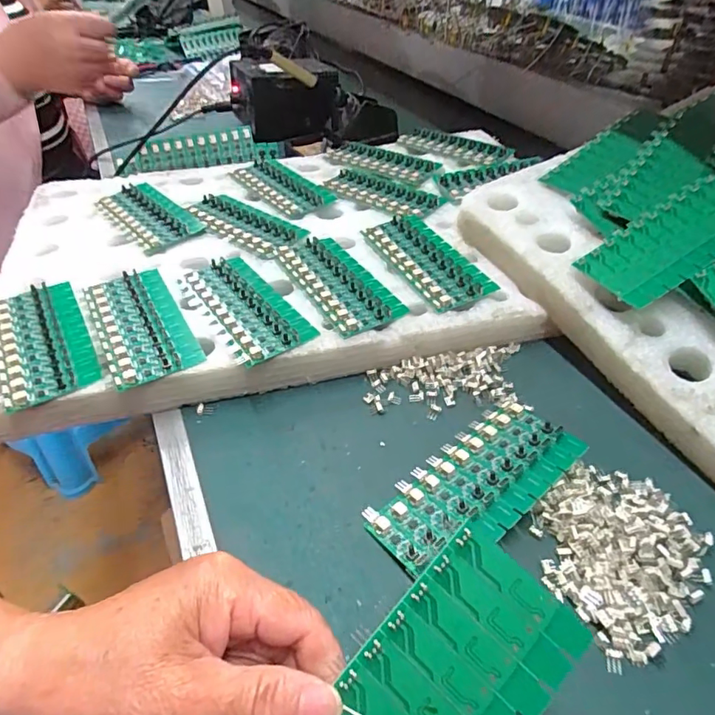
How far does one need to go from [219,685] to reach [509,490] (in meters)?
0.19

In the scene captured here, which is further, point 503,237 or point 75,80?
point 75,80

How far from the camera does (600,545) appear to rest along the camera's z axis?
0.928 ft

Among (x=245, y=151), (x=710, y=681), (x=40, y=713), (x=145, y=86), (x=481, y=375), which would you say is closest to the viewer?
(x=40, y=713)

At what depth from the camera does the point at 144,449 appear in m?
1.31

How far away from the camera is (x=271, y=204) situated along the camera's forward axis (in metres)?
0.55

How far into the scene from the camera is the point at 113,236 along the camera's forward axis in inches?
19.77

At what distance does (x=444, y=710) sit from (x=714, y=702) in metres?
0.15

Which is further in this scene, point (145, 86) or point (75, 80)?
point (145, 86)

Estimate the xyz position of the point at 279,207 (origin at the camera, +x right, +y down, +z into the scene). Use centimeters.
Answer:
(-8.3, -16.0, 54.0)

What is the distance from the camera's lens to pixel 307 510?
1.034ft

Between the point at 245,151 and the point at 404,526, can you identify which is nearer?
the point at 404,526

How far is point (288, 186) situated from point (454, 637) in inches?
19.32

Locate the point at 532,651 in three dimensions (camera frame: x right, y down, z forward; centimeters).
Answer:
(6.7, 11.2, 19.3)

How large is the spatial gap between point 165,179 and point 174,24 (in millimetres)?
1030

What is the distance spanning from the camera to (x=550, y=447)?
0.33 metres

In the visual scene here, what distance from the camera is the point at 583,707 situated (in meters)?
0.24

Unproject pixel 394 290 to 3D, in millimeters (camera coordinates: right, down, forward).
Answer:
(31, -57, 427)

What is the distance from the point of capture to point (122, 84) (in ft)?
2.96

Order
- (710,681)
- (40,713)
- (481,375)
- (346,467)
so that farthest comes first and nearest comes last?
1. (481,375)
2. (346,467)
3. (710,681)
4. (40,713)

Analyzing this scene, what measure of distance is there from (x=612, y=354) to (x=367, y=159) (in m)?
0.39

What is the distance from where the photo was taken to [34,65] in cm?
63.9

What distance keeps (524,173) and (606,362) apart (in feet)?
0.71
